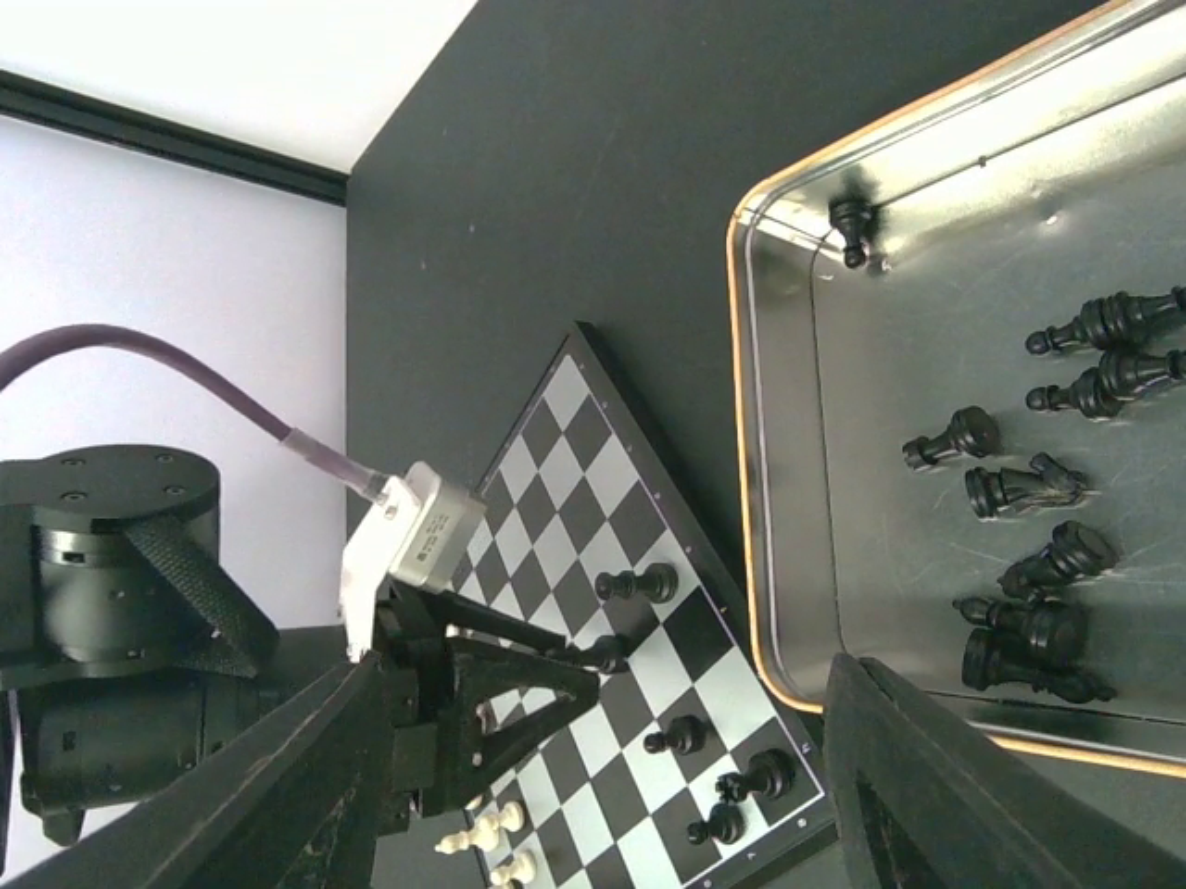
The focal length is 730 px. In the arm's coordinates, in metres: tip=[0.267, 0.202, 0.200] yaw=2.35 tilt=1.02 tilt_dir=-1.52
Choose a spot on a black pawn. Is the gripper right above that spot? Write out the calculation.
Black pawn: pixel (727, 823)
Spot straight below the gripper: (1102, 616)
Error right in the picture ≈ -0.132 m
Error up in the picture ≈ -0.089 m
Picture right, in the arm's axes = (cos(yaw), sin(yaw)) = (cos(2.35), sin(2.35)) = (-0.703, 0.711)
Picture up, in the arm's axes = (-sin(yaw), cos(yaw)) = (-0.711, -0.703)
Move = error right · picture right + error up · picture up = -0.132 · (-0.703, 0.711) + (-0.089) · (-0.711, -0.703) = (0.156, -0.031) m
Goal = tip + move = (0.267, 0.202) + (0.156, -0.031) = (0.423, 0.171) m
Distance to move = √(0.156² + (-0.031)²) = 0.159 m
Lined up (within 0.02 m)? 0.159 ≥ 0.02, so no
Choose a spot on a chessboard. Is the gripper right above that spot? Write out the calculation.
Chessboard: pixel (579, 491)
Spot straight below the gripper: (1102, 616)
Error right in the picture ≈ -0.237 m
Error up in the picture ≈ 0.054 m
Picture right, in the arm's axes = (cos(yaw), sin(yaw)) = (cos(2.35), sin(2.35)) = (-0.703, 0.711)
Picture up, in the arm's axes = (-sin(yaw), cos(yaw)) = (-0.711, -0.703)
Move = error right · picture right + error up · picture up = -0.237 · (-0.703, 0.711) + 0.054 · (-0.711, -0.703) = (0.128, -0.206) m
Goal = tip + move = (0.267, 0.202) + (0.128, -0.206) = (0.395, -0.004) m
Distance to move = √(0.128² + (-0.206)²) = 0.243 m
Lined up (within 0.02 m)? 0.243 ≥ 0.02, so no
